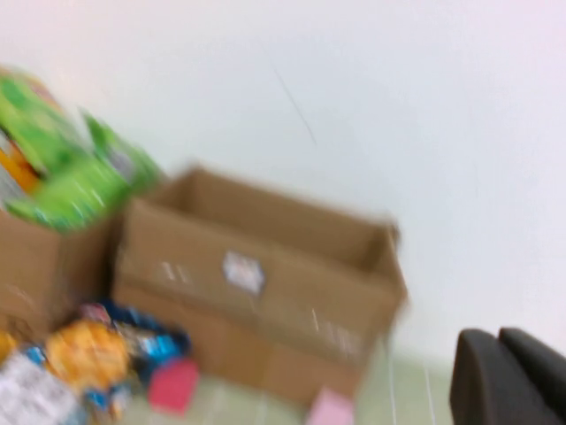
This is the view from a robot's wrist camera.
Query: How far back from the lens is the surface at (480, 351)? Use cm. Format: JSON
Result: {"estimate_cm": 10.3}
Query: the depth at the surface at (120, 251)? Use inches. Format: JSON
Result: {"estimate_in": 21.8}
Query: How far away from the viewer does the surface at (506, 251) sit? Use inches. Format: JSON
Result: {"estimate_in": 26.9}
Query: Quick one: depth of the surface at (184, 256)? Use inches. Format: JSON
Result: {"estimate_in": 21.2}
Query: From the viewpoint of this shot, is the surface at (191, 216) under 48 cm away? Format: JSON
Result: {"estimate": false}
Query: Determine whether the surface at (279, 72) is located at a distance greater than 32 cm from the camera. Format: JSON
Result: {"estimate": true}
